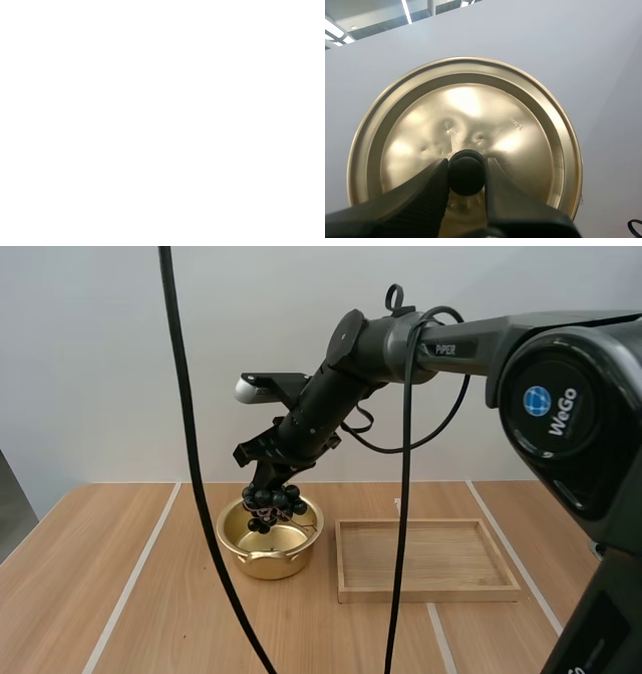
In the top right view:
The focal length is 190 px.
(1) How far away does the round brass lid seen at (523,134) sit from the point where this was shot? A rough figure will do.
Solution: Around 15 cm
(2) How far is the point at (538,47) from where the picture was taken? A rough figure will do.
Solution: Around 46 cm
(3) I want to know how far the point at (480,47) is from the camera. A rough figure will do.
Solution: Around 43 cm
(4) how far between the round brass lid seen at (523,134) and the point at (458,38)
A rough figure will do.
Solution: Around 34 cm
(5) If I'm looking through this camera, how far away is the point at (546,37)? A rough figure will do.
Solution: Around 46 cm
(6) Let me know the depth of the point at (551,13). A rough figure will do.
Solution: Around 46 cm
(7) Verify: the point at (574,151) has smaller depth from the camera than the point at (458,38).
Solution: Yes
